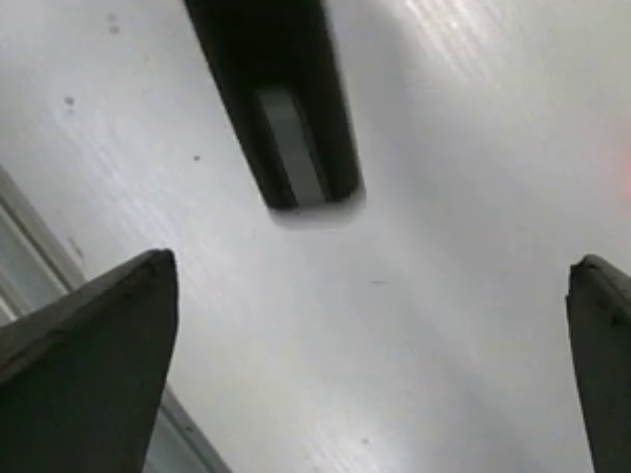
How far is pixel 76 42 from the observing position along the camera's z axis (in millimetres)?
372

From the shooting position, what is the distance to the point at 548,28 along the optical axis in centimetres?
33.1

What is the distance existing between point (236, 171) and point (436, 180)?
8.9 cm

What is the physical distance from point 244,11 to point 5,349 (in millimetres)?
76

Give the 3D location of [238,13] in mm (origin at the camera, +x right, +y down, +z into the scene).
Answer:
(-14, -41, 151)

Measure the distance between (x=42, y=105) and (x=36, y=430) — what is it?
306 millimetres

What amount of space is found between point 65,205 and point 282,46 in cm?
25.5

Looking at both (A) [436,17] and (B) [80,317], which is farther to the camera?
(A) [436,17]

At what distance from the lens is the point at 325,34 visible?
0.163 metres

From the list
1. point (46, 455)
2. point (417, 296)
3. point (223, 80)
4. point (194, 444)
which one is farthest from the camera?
point (194, 444)

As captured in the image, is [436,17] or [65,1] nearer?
[436,17]

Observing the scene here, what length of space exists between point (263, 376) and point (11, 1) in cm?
20.4

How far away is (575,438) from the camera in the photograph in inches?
14.20

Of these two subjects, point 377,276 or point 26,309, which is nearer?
point 377,276

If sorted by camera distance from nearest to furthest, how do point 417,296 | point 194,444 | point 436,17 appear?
1. point 436,17
2. point 417,296
3. point 194,444

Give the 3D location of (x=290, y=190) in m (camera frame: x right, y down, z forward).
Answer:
(-0.005, -0.010, 0.180)

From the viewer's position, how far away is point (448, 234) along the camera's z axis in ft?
1.166

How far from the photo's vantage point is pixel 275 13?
15.2cm

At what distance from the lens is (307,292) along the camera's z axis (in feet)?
1.222

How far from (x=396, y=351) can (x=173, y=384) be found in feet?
0.345

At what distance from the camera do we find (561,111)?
33.7 centimetres

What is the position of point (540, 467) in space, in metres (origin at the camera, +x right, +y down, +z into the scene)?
(0.101, 0.103, 0.366)

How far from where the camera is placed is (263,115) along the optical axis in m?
0.167
